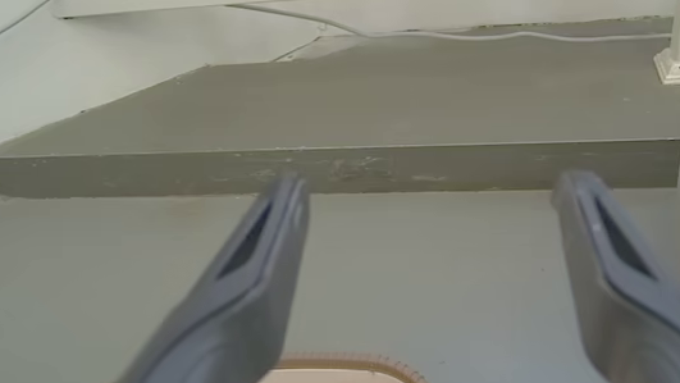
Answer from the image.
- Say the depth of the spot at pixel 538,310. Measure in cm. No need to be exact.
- Around 62 cm
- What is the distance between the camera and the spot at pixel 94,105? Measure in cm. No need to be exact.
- Around 99 cm
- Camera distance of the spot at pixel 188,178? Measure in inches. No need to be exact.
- Around 34 in
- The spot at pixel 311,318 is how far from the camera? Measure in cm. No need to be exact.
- Around 68 cm
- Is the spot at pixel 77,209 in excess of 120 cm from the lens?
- No
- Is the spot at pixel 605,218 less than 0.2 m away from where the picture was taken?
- Yes
